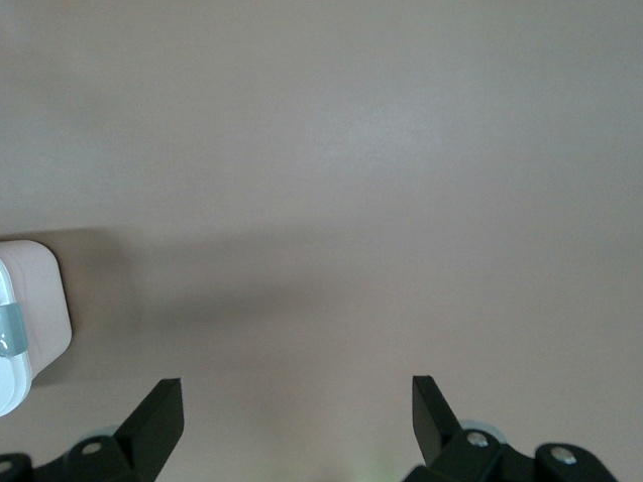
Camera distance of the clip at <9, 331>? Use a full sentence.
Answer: The clip at <9, 331> is at a depth of 47.6cm.
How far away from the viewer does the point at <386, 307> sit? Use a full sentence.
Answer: The camera's distance to the point at <386, 307> comes out to 62.9cm.
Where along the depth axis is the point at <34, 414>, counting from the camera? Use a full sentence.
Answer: The point at <34, 414> appears at a camera distance of 66.6cm.
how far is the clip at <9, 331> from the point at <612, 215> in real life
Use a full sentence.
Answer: Between the point at <612, 215> and the clip at <9, 331>, the distance is 85.8cm.
